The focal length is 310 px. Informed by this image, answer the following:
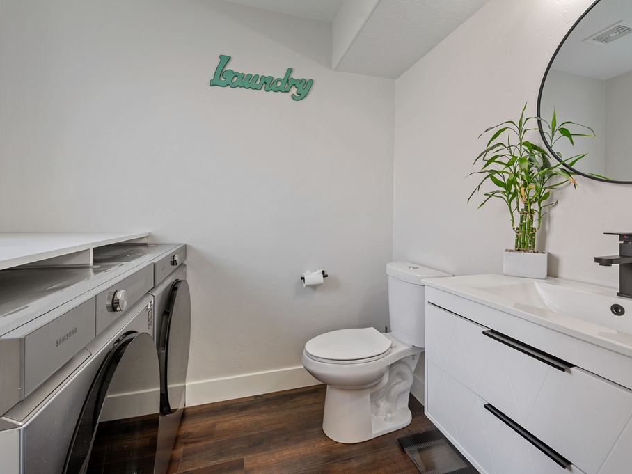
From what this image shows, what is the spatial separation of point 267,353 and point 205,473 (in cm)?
72

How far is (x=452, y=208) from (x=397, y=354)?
0.82m

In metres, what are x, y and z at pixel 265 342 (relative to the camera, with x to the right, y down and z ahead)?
(-0.32, 0.67, 1.98)

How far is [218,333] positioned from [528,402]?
5.32 ft

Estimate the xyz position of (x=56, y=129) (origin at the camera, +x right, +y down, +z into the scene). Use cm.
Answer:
(-133, -55, 164)

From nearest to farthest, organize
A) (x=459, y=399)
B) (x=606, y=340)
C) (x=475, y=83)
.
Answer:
(x=606, y=340)
(x=459, y=399)
(x=475, y=83)

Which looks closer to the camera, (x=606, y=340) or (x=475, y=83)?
(x=606, y=340)

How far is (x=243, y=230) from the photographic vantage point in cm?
191

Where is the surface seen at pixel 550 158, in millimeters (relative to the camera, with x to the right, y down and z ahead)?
(882, -295, 1122)

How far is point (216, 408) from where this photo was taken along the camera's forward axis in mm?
1839

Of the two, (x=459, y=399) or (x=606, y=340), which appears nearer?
(x=606, y=340)

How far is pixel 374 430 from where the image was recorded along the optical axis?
1.57 m

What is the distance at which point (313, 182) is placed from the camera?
201 cm

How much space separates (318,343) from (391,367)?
45 centimetres

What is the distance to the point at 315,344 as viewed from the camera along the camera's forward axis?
1.60 metres

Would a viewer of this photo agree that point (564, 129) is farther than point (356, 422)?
No

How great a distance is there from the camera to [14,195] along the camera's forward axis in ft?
5.27

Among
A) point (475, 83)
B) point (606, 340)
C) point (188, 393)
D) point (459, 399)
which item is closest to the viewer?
point (606, 340)

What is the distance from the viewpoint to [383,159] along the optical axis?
7.05 ft

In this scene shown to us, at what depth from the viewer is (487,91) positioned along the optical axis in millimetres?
1391

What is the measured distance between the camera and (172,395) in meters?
1.42

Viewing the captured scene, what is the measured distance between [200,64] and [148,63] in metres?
0.27

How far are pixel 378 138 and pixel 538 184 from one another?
3.92 feet
